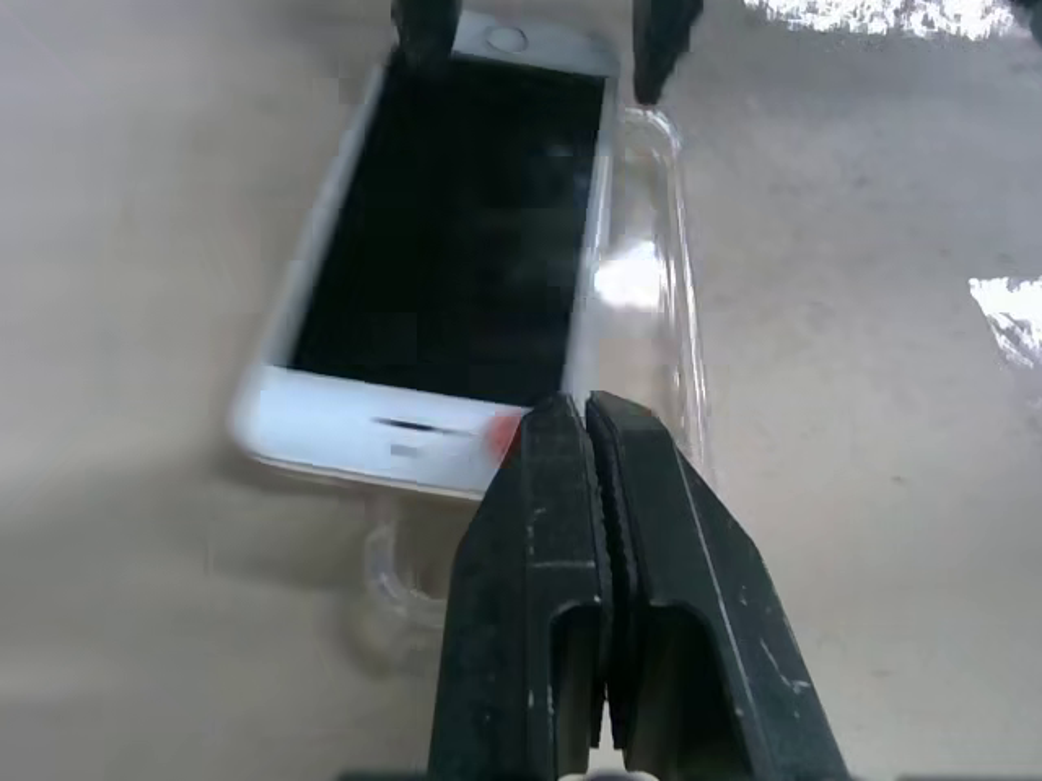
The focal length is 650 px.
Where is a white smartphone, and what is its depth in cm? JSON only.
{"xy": [425, 326], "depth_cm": 11.7}
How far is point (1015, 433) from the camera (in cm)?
13.2
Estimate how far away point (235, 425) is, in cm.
11.5
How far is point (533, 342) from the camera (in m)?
0.118
